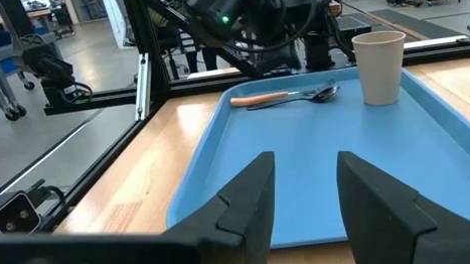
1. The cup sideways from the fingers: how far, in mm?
Right 135 mm.
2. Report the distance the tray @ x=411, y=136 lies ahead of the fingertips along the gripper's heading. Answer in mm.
285 mm.
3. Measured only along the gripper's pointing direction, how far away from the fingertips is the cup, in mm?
380 mm.
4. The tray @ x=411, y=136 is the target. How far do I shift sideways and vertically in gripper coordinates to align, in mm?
Right 161 mm, then down 131 mm.
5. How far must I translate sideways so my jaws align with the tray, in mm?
Right 161 mm.
